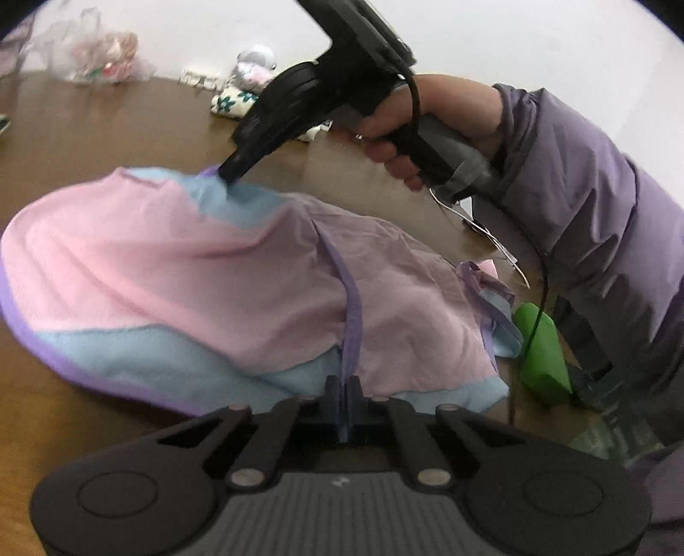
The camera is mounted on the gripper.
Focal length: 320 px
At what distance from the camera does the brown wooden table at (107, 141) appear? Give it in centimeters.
About 23 centimeters.
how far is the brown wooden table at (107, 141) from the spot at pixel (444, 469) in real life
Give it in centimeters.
About 38 centimeters.
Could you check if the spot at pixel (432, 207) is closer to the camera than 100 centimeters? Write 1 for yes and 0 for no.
1
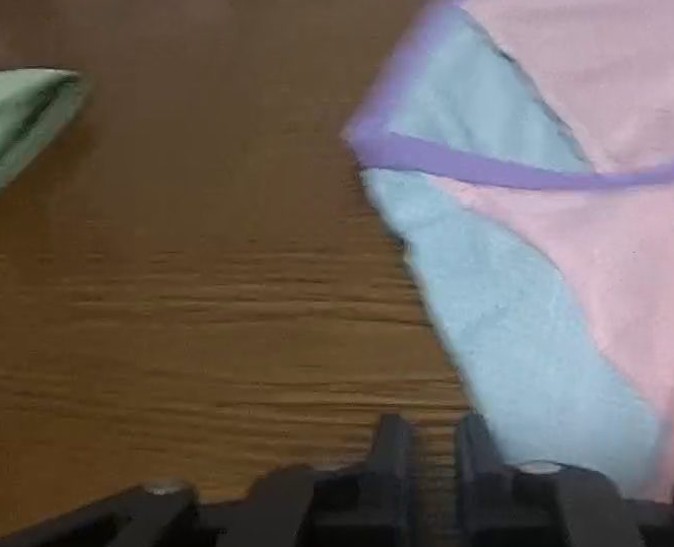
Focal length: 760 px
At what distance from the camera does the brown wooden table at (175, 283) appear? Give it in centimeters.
About 23 centimeters.
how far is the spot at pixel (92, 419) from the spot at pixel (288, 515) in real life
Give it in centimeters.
About 12 centimeters.
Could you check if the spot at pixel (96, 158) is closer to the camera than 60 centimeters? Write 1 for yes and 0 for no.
1
